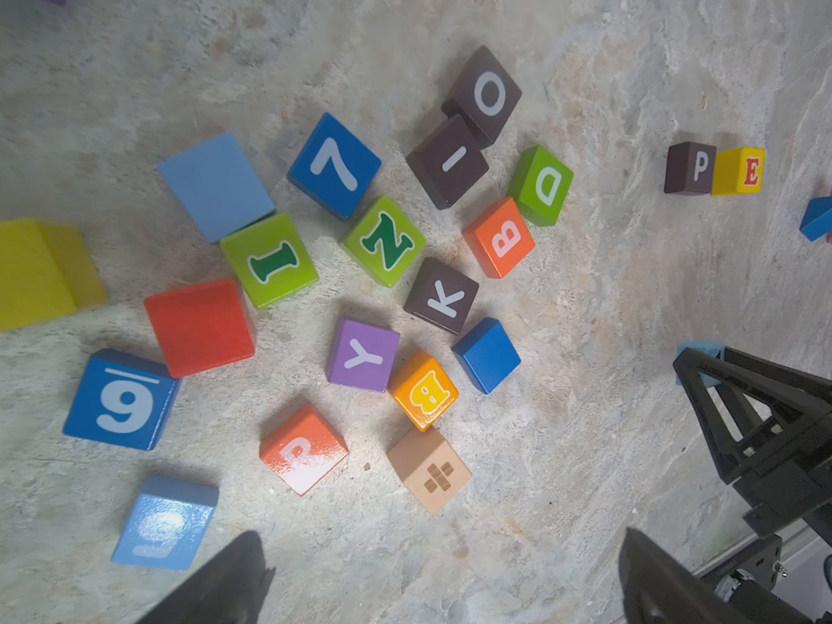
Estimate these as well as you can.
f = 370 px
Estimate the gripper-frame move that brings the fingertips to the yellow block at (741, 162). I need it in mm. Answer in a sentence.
To land the fingertips on the yellow block at (741, 162), translate the gripper 211 millimetres right, 71 millimetres up and 222 millimetres forward.
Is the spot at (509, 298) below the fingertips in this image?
No.
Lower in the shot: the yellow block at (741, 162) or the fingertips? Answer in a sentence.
The fingertips are lower in the shot.
